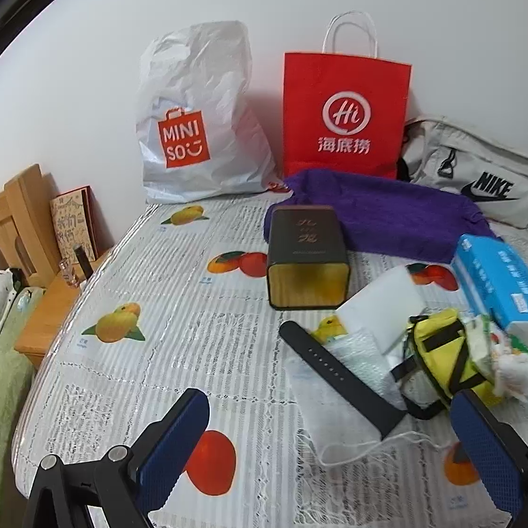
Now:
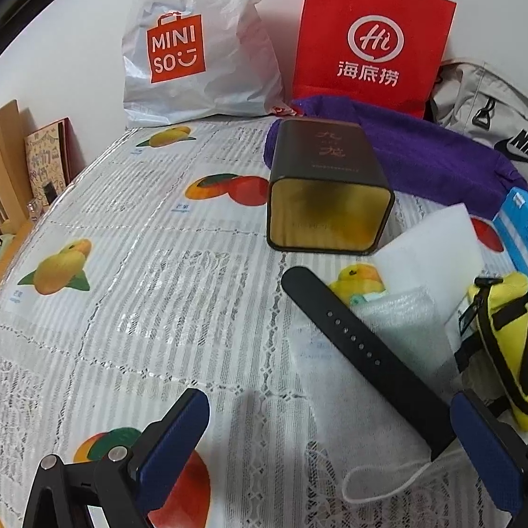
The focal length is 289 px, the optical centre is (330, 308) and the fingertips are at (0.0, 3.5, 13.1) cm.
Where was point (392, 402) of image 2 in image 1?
[353, 404]
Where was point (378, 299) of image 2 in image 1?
[341, 338]
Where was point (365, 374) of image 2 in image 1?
[334, 387]
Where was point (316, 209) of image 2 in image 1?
[302, 280]
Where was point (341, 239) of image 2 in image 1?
[321, 298]
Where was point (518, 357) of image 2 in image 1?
[448, 370]
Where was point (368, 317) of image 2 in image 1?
[335, 350]
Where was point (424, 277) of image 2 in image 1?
[367, 322]
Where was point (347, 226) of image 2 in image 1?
[325, 289]
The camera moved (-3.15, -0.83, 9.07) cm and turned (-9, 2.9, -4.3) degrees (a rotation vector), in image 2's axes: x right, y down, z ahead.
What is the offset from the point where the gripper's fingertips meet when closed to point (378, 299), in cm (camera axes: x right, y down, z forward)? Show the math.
Same point in image 1: (341, 338)
Lens distortion: small
With the camera's turn undone = (341, 338) rotated by (9, -2.9, 4.3) degrees = (326, 293)
Parallax in x = 326 - 378 = -52 px
Pixels from centre = 326 - 330 = -4 px
Depth = (focal length * move right - pixels from centre * move ahead) / parallax = (289 * (-3.15) - (-4) * 9.07) / (-52) = (-910.35 - (-36.28)) / (-52) = -874.07 / (-52) = 16.8 cm
Right of the camera = (x - centre x) * depth / focal length = (378 - 330) * 16.8 / 289 = 2.8 cm
Down from the camera = (y - centre y) * depth / focal length = (299 - 308) * 16.8 / 289 = -0.5 cm
Offset = (right, down, depth) - fingertips = (2.8, -0.5, 16.8) - (0.0, 3.5, 13.1) = (2.8, -4.0, 3.7) cm
Would closing now pinch that exact spot? no
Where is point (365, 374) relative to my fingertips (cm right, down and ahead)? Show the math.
Same point in image 1: (334, 387)
Lens distortion: small
With the camera's turn undone = (334, 387) rotated by (9, -2.9, 4.3) degrees = (315, 339)
Parallax in x = 315 - 365 = -50 px
Pixels from centre = 315 - 330 = -15 px
Depth = (focal length * move right - pixels from centre * move ahead) / parallax = (289 * (-3.15) - (-15) * 9.07) / (-50) = (-910.35 - (-136.05)) / (-50) = -774.3 / (-50) = 15.5 cm
Right of the camera = (x - centre x) * depth / focal length = (365 - 330) * 15.5 / 289 = 1.9 cm
Down from the camera = (y - centre y) * depth / focal length = (374 - 308) * 15.5 / 289 = 3.5 cm
Offset = (right, down, depth) - fingertips = (1.9, 3.5, 15.5) - (0.0, 3.5, 13.1) = (1.9, 0.0, 2.4) cm
Would closing now pinch that exact spot? no
